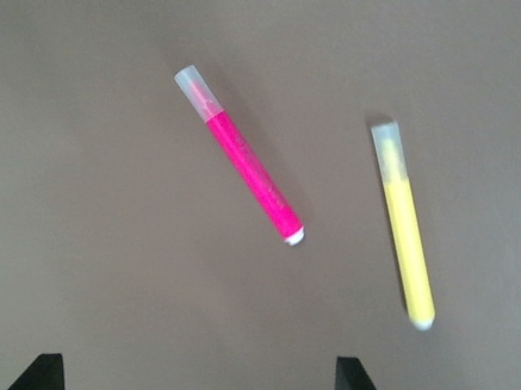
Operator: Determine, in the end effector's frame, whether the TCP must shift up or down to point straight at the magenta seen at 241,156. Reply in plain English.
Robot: For pointing at the magenta seen at 241,156, the required vertical shift in the tool frame is up.
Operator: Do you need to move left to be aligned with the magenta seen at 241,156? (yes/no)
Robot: No
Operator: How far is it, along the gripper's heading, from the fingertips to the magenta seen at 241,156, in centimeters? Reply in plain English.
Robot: In the pointing direction, the distance still to close between the jaws and the magenta seen at 241,156 is 14.4 centimeters.
